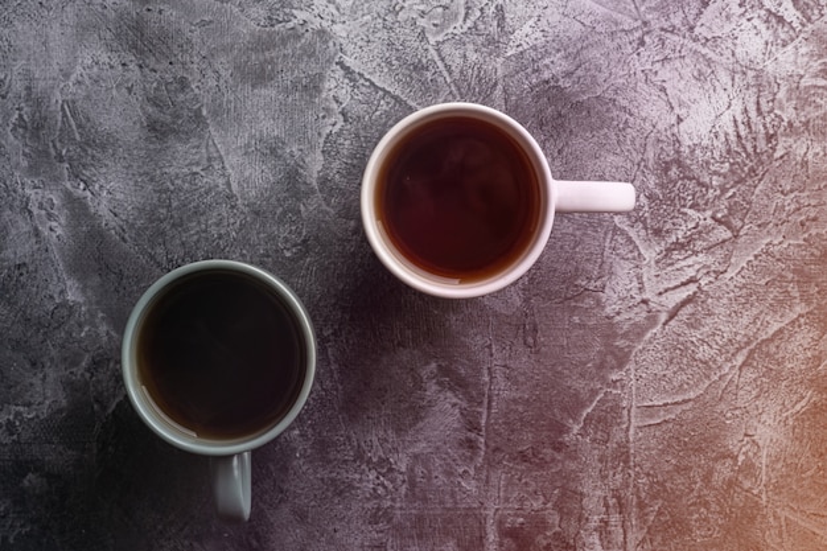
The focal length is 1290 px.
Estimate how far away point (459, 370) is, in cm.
60.3
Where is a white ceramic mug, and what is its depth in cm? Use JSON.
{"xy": [543, 198], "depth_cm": 55.4}
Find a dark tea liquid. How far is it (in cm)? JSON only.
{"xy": [221, 354], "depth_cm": 55.8}
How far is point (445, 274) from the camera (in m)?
0.569
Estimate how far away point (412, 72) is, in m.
0.599
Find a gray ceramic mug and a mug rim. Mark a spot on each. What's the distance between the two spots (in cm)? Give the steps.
Gray ceramic mug: at (227, 387), depth ≈ 56.0 cm
Mug rim: at (168, 424), depth ≈ 55.1 cm
Difference across the image ≈ 2.9 cm
Depth difference = 56.0 - 55.1 = 0.9 cm
Total distance = √(difference across the image² + depth difference²) = √(2.9² + 0.9²) = 3.0 cm
